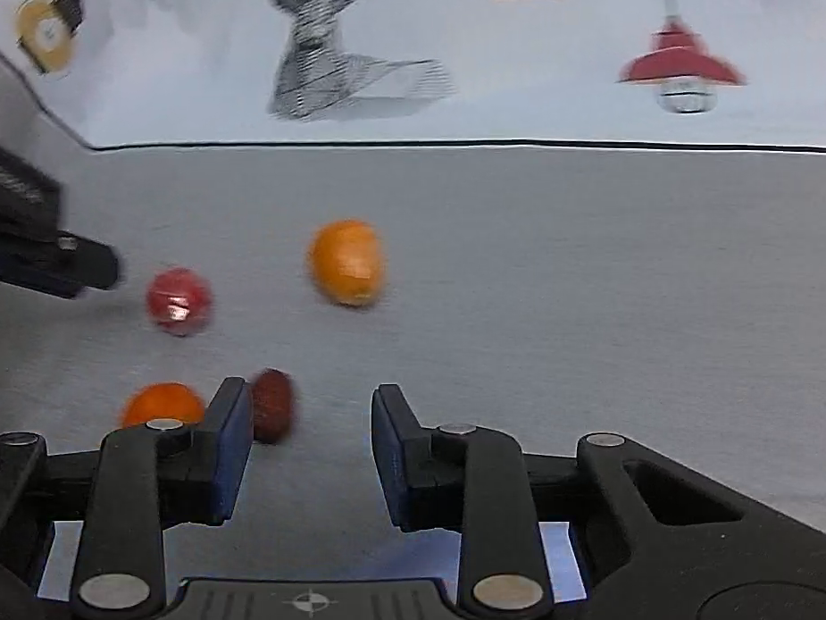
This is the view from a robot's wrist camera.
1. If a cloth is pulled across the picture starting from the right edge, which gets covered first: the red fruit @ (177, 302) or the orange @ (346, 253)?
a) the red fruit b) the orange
b) the orange
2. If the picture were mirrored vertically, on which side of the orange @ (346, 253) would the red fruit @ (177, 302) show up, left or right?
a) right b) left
b) left
